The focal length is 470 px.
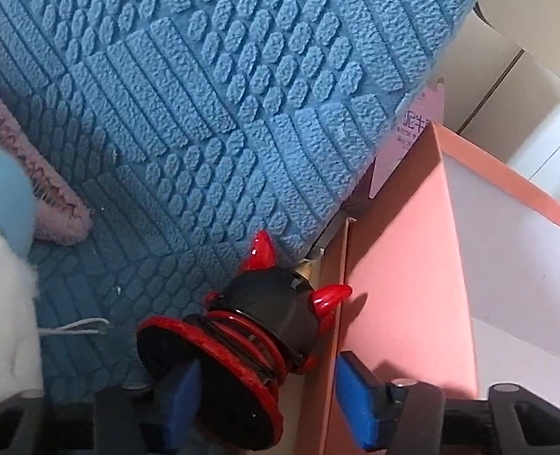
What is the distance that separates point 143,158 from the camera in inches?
8.74

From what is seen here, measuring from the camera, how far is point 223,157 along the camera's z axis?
218 millimetres

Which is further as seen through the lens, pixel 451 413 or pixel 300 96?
pixel 300 96

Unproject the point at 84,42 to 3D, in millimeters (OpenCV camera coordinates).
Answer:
(-88, -86, 188)

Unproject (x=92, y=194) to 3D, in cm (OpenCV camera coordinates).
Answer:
(-10.1, -1.9, 23.9)

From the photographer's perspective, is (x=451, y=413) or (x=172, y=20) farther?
(x=172, y=20)

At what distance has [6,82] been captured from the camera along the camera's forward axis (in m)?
0.203

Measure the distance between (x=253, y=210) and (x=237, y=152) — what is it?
0.105 ft

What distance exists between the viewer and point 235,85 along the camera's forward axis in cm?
19.6

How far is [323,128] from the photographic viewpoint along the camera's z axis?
0.654 ft

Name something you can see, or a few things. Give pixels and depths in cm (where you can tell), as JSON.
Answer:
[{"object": "blue textured cushion", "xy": [196, 23], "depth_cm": 18.1}, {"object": "lilac hair clip", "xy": [25, 156]}, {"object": "pink box", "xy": [397, 268]}]

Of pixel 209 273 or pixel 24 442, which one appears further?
pixel 209 273

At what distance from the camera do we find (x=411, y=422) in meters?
0.080

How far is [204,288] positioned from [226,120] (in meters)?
0.093

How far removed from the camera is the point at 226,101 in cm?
20.2

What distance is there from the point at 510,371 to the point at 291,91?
253 millimetres

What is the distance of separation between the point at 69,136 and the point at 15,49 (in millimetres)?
55

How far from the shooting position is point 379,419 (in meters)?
0.096
